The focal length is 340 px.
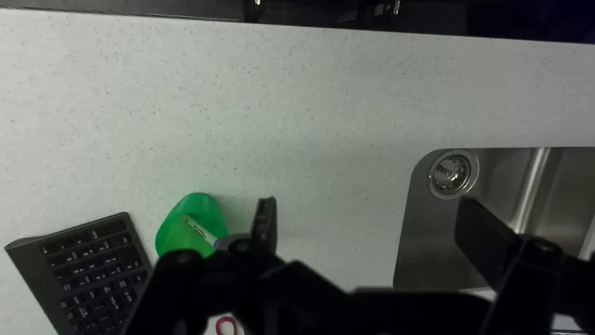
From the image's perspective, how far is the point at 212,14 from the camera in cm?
42.4

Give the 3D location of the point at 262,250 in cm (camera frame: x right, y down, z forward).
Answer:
(-1.2, 2.7, 11.4)

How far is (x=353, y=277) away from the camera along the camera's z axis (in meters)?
0.545

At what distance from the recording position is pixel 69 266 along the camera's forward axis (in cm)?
42.7

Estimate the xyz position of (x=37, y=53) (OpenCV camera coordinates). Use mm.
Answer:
(-274, -120, 358)

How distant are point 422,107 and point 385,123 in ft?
0.180

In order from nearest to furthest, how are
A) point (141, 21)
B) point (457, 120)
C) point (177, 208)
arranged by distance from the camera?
point (141, 21), point (177, 208), point (457, 120)

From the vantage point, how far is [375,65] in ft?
1.412

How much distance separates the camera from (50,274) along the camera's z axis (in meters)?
0.423

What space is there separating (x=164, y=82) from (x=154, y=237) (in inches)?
8.10

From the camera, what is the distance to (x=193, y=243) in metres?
0.385

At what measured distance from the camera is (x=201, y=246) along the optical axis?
0.387 metres

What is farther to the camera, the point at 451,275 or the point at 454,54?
the point at 451,275

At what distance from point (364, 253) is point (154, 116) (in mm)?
359

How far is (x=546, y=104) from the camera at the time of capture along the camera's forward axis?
499 mm

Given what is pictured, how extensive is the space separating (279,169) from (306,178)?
40mm

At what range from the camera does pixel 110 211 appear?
0.431 metres

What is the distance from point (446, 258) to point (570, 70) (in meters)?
0.334

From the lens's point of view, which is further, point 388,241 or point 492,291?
point 492,291

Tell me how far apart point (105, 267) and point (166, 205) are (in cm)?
11.2

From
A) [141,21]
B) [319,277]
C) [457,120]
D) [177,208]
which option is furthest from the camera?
[457,120]

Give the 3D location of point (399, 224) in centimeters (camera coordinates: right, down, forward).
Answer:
(15.5, 8.6, 52.6)

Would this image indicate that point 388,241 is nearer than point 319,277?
No
